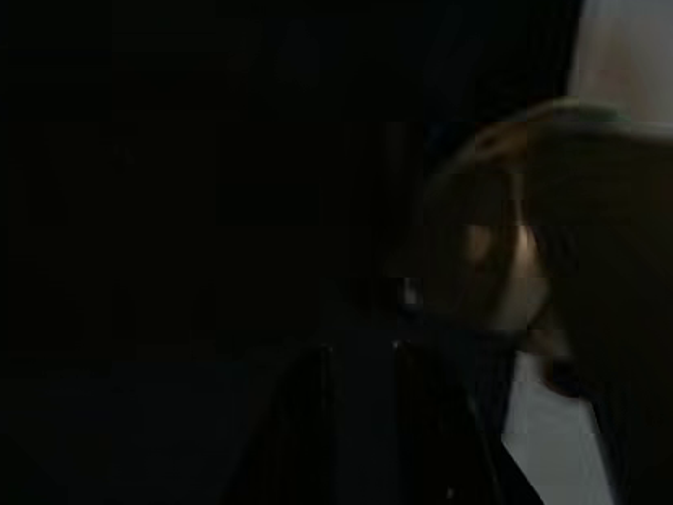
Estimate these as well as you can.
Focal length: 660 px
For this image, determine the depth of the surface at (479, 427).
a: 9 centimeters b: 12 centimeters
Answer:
a
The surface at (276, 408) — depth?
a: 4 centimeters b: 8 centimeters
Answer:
b
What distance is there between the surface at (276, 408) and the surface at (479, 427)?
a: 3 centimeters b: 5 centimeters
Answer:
a
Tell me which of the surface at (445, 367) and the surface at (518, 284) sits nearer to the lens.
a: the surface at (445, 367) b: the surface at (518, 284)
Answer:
a
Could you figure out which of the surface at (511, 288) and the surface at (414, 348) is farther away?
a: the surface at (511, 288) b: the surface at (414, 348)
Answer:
a
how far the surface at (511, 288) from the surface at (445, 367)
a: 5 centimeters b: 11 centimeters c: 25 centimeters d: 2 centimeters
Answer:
b
